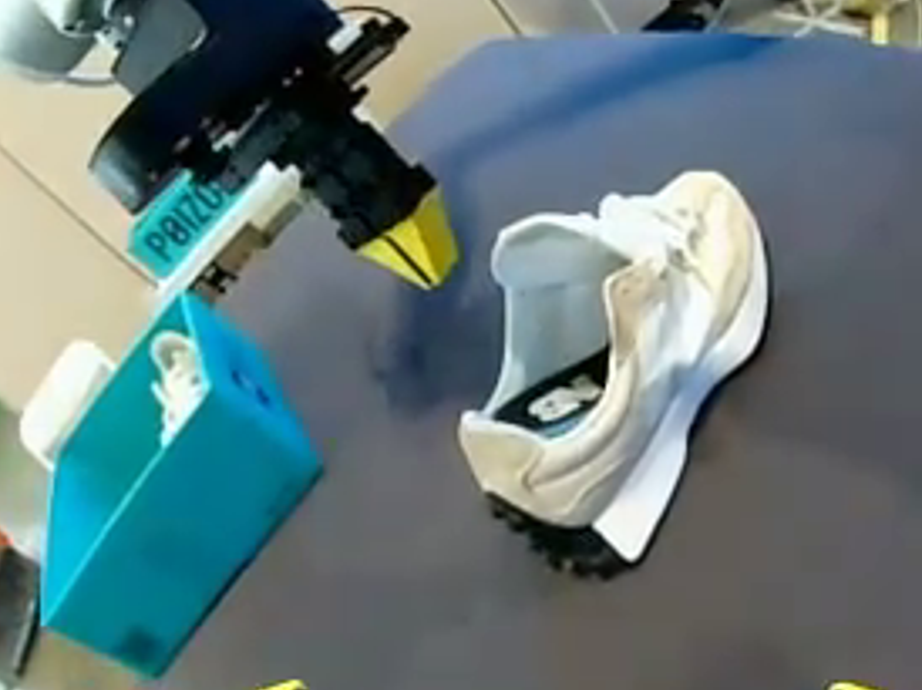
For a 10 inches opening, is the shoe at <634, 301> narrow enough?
Yes.
